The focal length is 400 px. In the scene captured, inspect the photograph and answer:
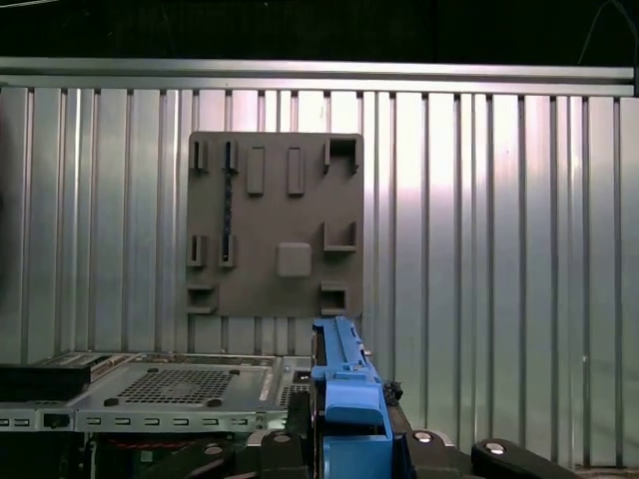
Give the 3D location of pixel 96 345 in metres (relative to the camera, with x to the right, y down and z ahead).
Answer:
(-0.264, 0.121, 0.463)

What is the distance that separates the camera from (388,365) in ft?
1.538

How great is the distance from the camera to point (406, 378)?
469mm

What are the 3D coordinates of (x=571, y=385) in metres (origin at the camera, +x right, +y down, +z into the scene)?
(0.304, 0.171, 0.471)

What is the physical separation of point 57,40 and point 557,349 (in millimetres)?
1617

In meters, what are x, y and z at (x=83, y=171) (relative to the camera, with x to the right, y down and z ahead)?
(-0.283, -0.087, 0.469)

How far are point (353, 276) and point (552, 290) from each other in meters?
0.242

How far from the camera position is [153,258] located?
468 millimetres

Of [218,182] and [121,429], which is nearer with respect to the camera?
[121,429]

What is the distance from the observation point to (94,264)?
0.467 meters

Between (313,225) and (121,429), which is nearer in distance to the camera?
(121,429)

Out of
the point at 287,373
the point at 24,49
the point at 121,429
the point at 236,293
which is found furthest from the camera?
the point at 24,49

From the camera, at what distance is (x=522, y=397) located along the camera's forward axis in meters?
0.470

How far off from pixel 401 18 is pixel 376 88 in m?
1.018

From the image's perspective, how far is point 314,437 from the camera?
12.4cm

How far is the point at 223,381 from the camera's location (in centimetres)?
36.6

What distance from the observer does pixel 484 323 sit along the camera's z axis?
47.2 centimetres

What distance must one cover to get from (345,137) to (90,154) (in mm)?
306

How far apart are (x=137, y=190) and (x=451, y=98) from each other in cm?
39.6

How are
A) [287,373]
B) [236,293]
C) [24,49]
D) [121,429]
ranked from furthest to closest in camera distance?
[24,49]
[236,293]
[287,373]
[121,429]

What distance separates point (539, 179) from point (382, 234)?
0.669 ft

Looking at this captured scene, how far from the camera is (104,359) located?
1.389 feet

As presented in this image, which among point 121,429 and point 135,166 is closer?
point 121,429
